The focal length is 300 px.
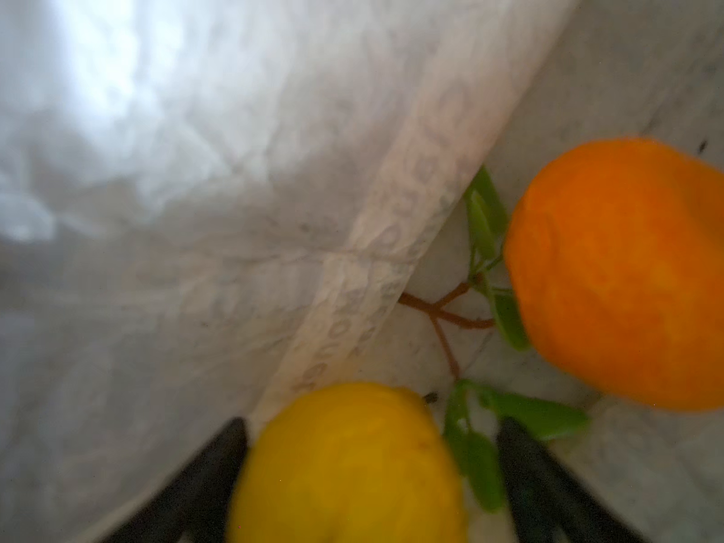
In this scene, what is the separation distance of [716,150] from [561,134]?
4.3 cm

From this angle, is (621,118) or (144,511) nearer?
(144,511)

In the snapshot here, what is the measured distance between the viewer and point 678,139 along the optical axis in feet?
0.306

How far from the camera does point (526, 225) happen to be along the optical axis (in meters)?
0.076

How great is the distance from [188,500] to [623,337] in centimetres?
9.7

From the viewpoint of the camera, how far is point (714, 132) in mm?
89

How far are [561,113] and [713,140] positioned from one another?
4.3 centimetres

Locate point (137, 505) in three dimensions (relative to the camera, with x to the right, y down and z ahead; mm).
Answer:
(-78, 76, 111)

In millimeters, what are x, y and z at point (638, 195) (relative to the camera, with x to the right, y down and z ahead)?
(60, -16, 64)

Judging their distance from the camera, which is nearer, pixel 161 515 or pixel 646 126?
pixel 161 515

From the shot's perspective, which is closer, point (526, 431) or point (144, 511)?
point (144, 511)

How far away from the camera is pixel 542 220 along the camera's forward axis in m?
0.073

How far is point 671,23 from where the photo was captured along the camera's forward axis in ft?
0.286

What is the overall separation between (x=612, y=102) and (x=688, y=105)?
2.0cm

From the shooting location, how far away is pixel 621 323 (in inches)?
2.47

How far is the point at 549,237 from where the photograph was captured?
0.232 ft

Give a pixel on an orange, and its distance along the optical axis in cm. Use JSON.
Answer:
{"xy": [647, 273], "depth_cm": 6.0}

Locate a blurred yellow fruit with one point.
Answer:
(346, 465)

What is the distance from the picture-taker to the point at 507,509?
0.283 ft
